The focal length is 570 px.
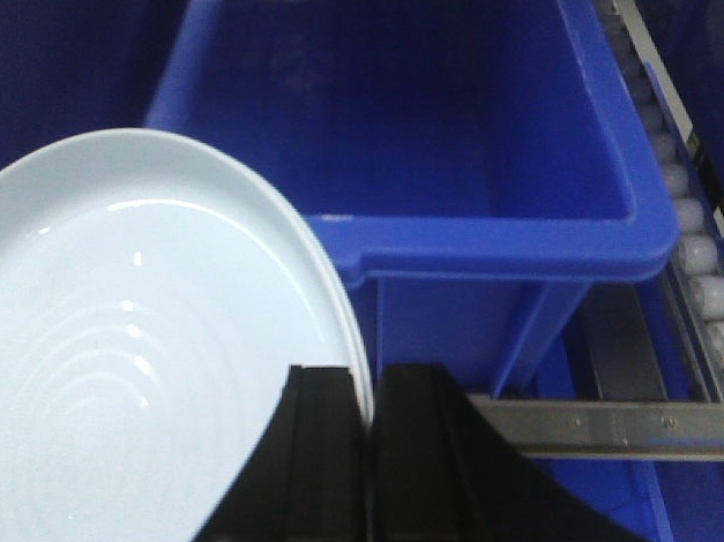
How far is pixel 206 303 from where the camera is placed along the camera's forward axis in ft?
0.49

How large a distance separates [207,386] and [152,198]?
54 millimetres

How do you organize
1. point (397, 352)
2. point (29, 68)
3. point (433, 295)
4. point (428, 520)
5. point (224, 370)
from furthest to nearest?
point (29, 68)
point (397, 352)
point (433, 295)
point (224, 370)
point (428, 520)

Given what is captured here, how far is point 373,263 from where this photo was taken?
8.36 inches

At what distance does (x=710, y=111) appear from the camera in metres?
0.47

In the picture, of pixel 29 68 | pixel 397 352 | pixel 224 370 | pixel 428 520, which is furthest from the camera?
pixel 29 68

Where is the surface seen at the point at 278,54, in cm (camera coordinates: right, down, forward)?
(-8.3, -21.6, 56.4)

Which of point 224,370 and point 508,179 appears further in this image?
point 508,179

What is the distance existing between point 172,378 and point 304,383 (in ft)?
0.19

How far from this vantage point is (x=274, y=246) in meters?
0.14

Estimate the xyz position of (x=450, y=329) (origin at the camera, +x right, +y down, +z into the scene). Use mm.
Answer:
(43, 28, 279)

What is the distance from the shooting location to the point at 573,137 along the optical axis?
0.27m

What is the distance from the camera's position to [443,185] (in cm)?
45.9

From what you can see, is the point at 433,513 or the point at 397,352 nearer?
the point at 433,513

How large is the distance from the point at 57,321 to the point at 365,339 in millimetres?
150

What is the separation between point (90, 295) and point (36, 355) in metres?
0.02

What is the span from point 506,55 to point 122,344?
1.148 ft

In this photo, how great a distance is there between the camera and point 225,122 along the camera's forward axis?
1.672 feet

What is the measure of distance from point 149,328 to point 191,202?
0.04 metres

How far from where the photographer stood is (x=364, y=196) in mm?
457

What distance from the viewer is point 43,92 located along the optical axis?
1.277 ft

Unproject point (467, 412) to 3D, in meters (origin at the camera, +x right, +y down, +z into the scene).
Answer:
(0.017, 0.023, 0.093)

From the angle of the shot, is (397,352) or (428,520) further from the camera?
(397,352)
